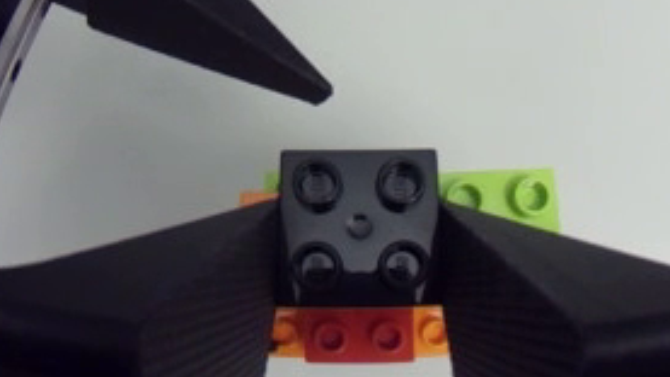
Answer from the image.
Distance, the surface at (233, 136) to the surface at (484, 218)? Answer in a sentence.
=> A string stretched from the surface at (233, 136) to the surface at (484, 218) would measure 24.3 centimeters.
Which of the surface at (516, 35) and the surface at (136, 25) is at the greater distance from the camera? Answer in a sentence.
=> Given the surface at (516, 35) and the surface at (136, 25), the farther one from the lens is the surface at (516, 35).
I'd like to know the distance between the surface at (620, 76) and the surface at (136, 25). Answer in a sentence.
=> A straight line from the surface at (620, 76) to the surface at (136, 25) would be 24.3 centimeters long.
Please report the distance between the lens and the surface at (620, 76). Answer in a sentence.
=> By my estimate, the surface at (620, 76) is 26.4 centimeters from the camera.
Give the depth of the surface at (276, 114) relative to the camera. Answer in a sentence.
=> The estimated depth of the surface at (276, 114) from the camera is 31.4 centimeters.
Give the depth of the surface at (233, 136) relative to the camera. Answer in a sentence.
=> Relative to the camera, the surface at (233, 136) sits at a depth of 31.7 centimeters.
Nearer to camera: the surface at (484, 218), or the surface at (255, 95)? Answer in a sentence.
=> From the camera's viewpoint, the closer of the surface at (484, 218) and the surface at (255, 95) is the surface at (484, 218).
